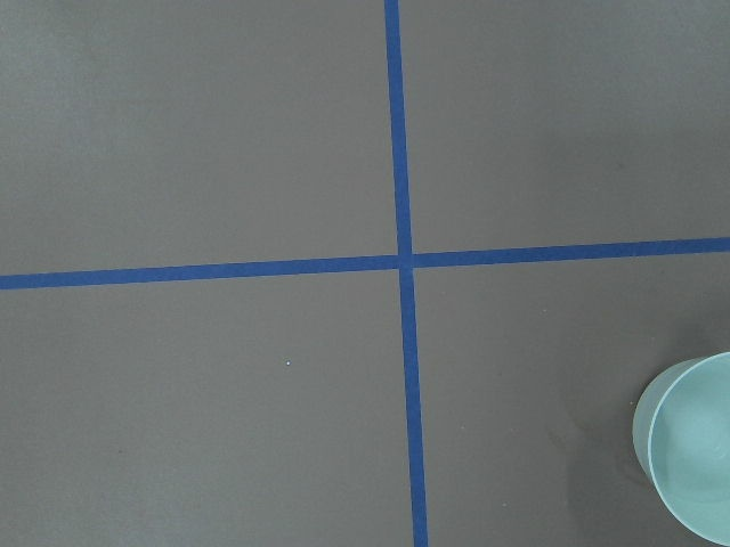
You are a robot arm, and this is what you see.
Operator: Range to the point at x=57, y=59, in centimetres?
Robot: It's 38.5 centimetres away.
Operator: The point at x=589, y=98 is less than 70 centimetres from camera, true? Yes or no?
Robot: Yes
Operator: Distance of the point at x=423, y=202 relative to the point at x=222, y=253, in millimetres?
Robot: Approximately 149 millimetres.
